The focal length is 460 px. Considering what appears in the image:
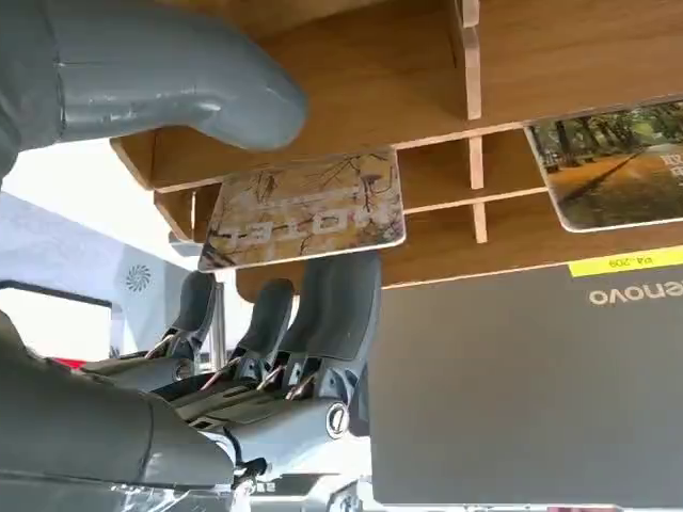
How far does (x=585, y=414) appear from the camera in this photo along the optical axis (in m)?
0.28

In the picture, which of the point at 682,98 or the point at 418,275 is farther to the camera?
the point at 418,275

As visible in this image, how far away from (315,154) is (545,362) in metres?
0.23

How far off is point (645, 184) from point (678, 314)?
236 millimetres

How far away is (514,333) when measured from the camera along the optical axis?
31.6 centimetres

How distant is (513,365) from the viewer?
0.30m

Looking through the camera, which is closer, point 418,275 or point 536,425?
point 418,275

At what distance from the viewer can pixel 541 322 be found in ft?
1.03

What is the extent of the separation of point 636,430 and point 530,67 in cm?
23.3

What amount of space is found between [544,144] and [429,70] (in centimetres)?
4.0

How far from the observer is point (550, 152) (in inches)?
4.82

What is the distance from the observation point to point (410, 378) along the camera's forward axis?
12.50 inches

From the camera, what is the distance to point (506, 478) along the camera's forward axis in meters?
0.27

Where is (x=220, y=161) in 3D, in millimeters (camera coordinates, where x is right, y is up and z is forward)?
(-38, 30, 144)

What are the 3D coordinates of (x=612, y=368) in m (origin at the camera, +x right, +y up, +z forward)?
(0.162, -0.068, 0.290)

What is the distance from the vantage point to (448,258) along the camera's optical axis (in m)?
0.17

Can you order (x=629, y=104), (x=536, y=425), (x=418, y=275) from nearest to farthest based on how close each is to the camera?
(x=629, y=104)
(x=418, y=275)
(x=536, y=425)
